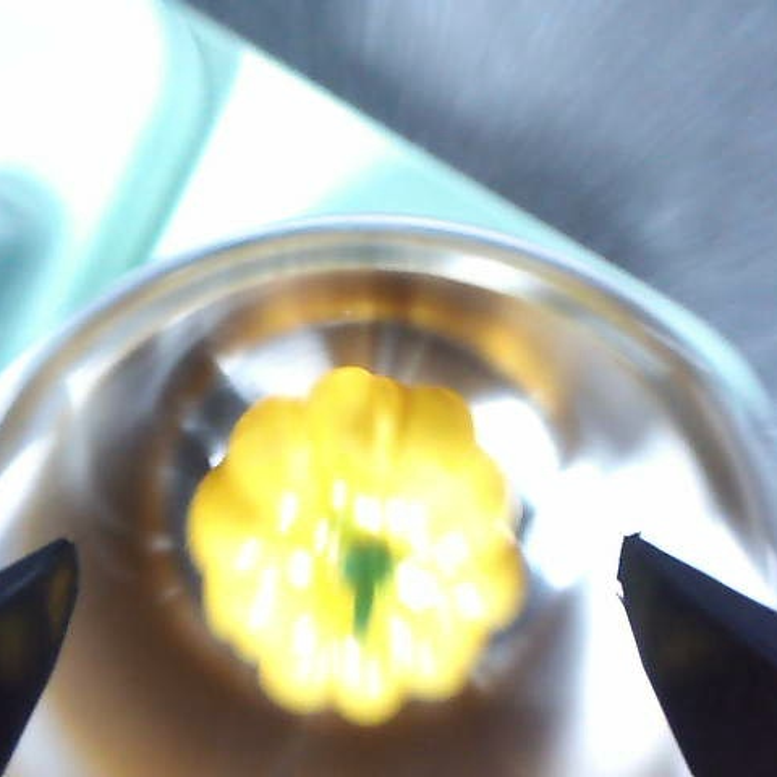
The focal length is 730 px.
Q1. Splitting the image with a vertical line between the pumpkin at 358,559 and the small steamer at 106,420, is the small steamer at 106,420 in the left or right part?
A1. Left.

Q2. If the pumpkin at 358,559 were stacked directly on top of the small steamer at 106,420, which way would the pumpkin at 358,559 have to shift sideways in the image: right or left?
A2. Left.

